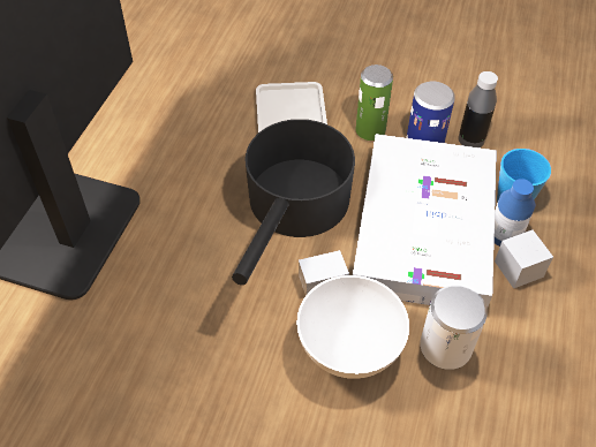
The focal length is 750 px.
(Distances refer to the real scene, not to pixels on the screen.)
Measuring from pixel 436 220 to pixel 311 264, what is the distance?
0.20m

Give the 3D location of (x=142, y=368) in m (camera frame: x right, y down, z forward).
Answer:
(-0.216, 0.201, 1.049)

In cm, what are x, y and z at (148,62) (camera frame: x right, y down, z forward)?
(-28.5, -30.6, 143.6)

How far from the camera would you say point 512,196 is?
111.0cm

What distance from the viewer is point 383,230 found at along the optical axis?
1.13 meters

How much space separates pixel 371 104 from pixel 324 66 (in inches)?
9.04

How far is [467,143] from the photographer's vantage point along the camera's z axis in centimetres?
130.0

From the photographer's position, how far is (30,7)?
3.084 feet

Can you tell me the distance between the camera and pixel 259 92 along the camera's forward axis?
138.4 cm

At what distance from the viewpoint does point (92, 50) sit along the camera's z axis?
111.3 cm

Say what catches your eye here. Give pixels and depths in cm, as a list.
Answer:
- cup [523, 168]: 121.6 cm
- block [321, 270]: 110.5 cm
- monitor [9, 128]: 96.4 cm
- can [430, 112]: 120.3 cm

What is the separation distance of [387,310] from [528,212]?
260 millimetres

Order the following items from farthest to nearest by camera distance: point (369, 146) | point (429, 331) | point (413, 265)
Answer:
1. point (369, 146)
2. point (413, 265)
3. point (429, 331)

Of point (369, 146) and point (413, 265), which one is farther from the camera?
point (369, 146)

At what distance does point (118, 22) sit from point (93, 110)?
141 mm

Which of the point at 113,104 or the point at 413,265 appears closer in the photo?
the point at 413,265

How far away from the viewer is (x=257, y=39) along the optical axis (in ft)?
4.86

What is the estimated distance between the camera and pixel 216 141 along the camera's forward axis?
1.31 meters
